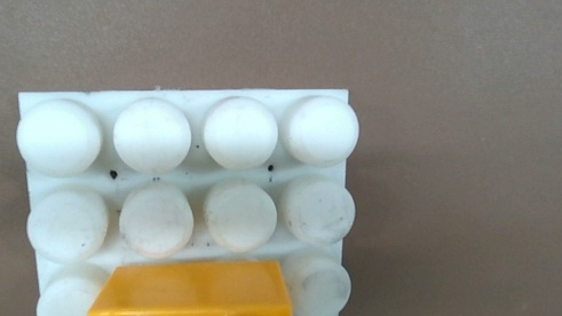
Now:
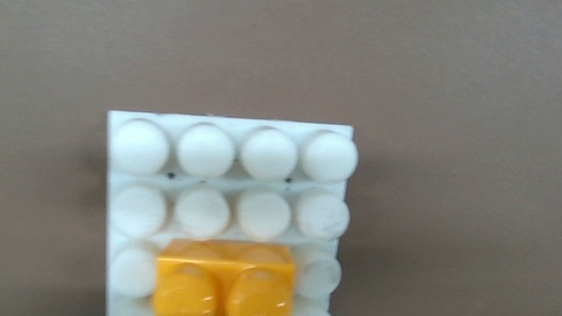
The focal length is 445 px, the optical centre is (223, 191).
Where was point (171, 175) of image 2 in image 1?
[112, 173]
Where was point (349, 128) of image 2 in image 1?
[344, 92]
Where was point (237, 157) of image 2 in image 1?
[197, 141]
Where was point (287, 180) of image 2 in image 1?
[269, 166]
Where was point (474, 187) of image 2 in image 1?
[509, 157]
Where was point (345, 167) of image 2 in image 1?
[342, 143]
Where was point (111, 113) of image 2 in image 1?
[22, 96]
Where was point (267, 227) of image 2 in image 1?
[246, 232]
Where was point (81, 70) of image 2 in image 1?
out of view
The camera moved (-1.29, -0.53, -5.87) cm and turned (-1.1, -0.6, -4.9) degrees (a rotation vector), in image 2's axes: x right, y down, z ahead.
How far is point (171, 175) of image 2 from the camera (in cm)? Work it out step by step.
In image 1: (112, 173)
Lens distortion: small
Corrected for the turn = (112, 173) rotated by (1.1, 0.6, 4.9) degrees = (119, 155)
Shift in x = 119 − 171 = -52 px
Pixels from centre = 119 − 223 = -104 px
Depth = (focal length × move right − pixels from centre × move ahead) ÷ shift = (445 × (-1.29) − (-104) × (-5.87)) ÷ (-52) = (-574.05 − 610.48) ÷ (-52) = -1184.53 ÷ (-52) = 22.8 cm
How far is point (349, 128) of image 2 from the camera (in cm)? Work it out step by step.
In image 1: (344, 92)
Lens distortion: small
Corrected for the turn = (344, 92) rotated by (1.1, 0.6, 4.9) degrees = (358, 94)
Shift in y = 94 − 128 = -34 px
Pixels from centre = 94 − 191 = -97 px
Depth = (focal length × move down − pixels from centre × move ahead) ÷ shift = (445 × (-0.53) − (-97) × (-5.87)) ÷ (-34) = (-235.85 − 569.39) ÷ (-34) = -805.24 ÷ (-34) = 23.7 cm
